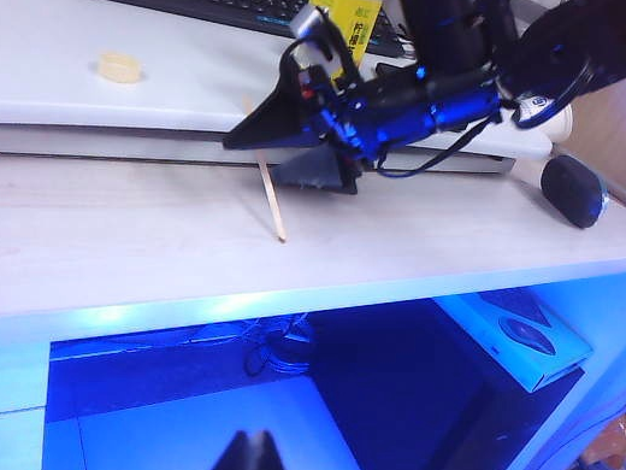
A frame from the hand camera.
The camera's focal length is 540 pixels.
nearer to lens (pixel (349, 429) / pixel (449, 59)):
Pixel (449, 59)
pixel (509, 466) camera depth:
111.6 cm
the dark mouse at pixel (574, 189)/pixel (92, 465) farther from lens:
Pixel (92, 465)
the stick z distance from camera:
47.0 cm
